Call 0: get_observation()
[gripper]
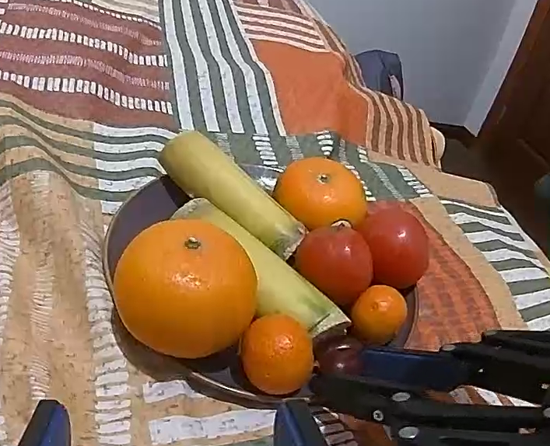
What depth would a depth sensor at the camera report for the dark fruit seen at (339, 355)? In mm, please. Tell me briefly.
Roughly 228 mm from the viewpoint.
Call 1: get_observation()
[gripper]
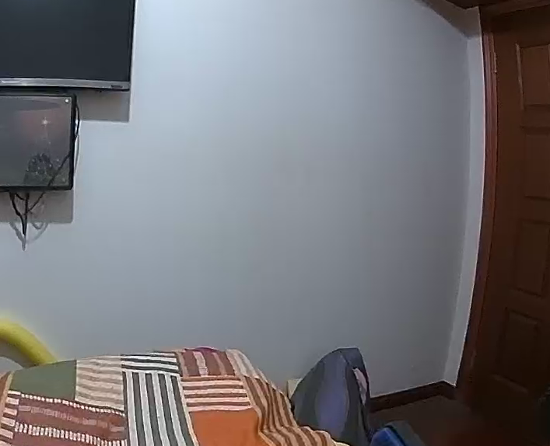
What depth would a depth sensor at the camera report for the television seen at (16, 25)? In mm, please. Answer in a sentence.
The television seen at (16, 25) sits about 1176 mm away.
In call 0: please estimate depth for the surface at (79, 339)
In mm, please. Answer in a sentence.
That's 219 mm.
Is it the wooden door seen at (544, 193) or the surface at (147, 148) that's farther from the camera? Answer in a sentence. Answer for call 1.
The wooden door seen at (544, 193) is the more distant one.
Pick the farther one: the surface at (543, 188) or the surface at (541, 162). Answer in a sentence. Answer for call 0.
My answer is the surface at (541, 162).
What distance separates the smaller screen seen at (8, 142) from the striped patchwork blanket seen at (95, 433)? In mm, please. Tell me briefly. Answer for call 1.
About 927 mm apart.
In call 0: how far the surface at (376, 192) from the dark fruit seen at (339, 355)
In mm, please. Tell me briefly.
Roughly 212 mm.
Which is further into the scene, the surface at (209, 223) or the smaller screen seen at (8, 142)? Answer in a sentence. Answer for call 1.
The surface at (209, 223), it's more distant.
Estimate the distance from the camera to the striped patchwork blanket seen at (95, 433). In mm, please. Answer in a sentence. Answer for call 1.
I'd say 622 mm.
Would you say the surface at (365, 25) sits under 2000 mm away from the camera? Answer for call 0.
Yes.
